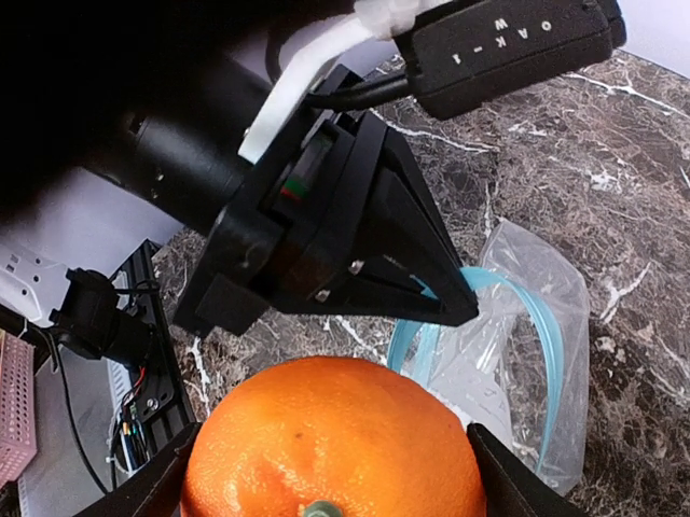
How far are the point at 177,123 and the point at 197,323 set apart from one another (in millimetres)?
58

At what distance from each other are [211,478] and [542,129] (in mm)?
416

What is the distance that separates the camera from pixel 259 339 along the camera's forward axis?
362 millimetres

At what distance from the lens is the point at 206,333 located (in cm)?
11.0

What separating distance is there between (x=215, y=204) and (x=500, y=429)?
9.48 inches

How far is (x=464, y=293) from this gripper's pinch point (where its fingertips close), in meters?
0.07

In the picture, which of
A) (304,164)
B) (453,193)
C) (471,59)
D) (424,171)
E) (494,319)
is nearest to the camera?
(471,59)

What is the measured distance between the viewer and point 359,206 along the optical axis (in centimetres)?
8.9

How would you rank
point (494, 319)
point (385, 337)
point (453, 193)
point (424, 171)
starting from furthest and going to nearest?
point (424, 171) → point (453, 193) → point (385, 337) → point (494, 319)

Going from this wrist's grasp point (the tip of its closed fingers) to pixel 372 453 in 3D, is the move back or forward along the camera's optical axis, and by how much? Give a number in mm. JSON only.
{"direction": "back", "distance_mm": 30}

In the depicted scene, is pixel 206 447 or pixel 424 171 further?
pixel 424 171

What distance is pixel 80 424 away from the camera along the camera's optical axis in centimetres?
41.9

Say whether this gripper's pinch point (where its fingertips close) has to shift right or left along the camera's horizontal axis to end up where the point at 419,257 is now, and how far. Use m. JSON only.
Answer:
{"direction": "right", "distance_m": 0.026}

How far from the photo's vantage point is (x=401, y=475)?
0.202ft

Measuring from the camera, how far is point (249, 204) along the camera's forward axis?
73 mm

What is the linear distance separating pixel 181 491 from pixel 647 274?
0.33 meters

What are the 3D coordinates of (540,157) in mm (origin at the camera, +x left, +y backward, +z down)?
(-208, -325, -103)

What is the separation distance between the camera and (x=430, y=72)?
0.224 ft

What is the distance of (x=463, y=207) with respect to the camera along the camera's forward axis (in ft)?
1.11

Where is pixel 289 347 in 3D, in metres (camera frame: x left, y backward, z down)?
(0.043, -0.341, 0.083)

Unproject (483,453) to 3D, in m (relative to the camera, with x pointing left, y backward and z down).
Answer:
(-0.037, -0.078, 0.048)

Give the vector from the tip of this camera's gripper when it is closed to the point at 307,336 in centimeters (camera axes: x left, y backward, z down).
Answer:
(2.6, -24.6, 2.0)

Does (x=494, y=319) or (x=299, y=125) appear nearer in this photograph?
(x=299, y=125)

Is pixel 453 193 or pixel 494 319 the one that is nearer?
pixel 494 319

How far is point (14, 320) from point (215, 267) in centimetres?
68.0

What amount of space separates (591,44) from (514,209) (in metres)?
0.28

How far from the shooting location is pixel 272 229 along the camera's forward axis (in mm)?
73
